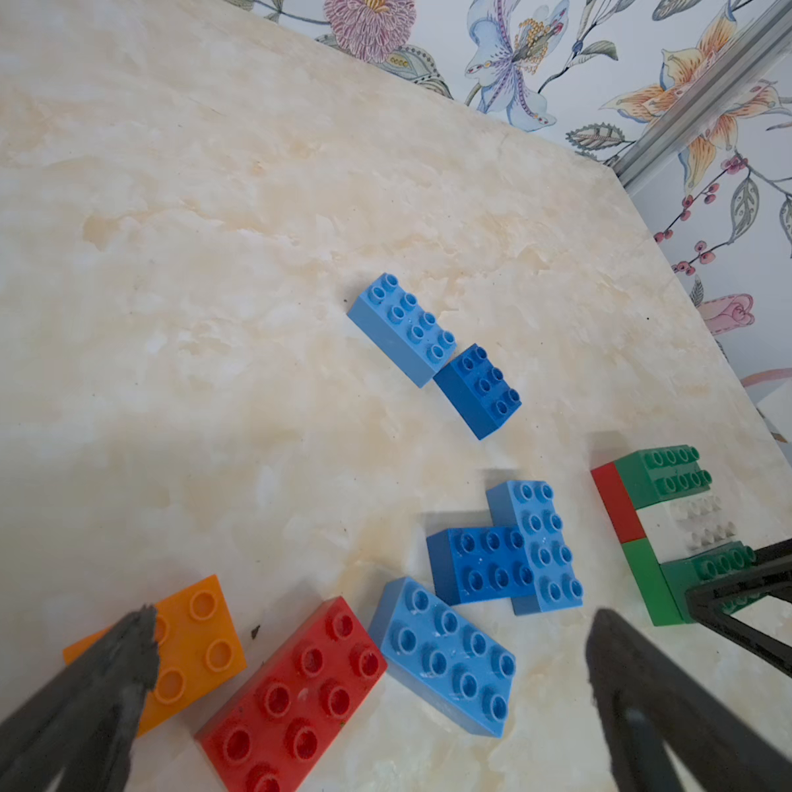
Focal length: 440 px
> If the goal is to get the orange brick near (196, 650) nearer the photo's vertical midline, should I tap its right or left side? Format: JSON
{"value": "left"}
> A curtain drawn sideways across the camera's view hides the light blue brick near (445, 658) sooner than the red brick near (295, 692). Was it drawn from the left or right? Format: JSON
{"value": "right"}
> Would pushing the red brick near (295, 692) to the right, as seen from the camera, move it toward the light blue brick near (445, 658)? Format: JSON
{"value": "yes"}
